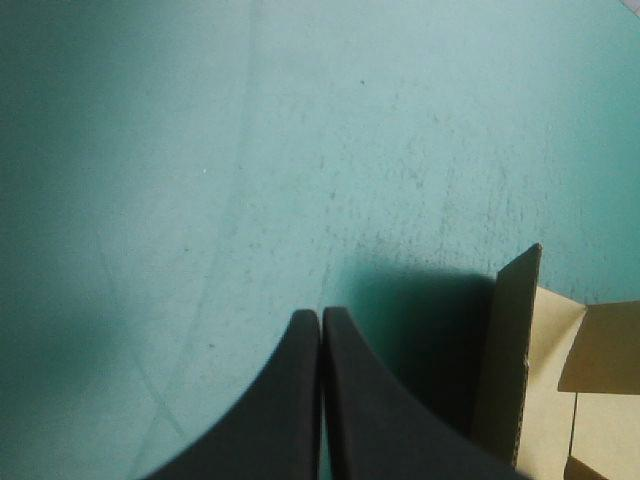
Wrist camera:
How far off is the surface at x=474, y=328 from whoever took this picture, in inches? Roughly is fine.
14in

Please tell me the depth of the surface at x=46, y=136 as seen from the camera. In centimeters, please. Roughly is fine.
23cm

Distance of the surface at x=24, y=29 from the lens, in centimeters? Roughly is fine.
23cm

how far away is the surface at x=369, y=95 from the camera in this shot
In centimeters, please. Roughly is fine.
33cm

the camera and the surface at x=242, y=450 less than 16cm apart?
yep

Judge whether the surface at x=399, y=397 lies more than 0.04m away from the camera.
yep

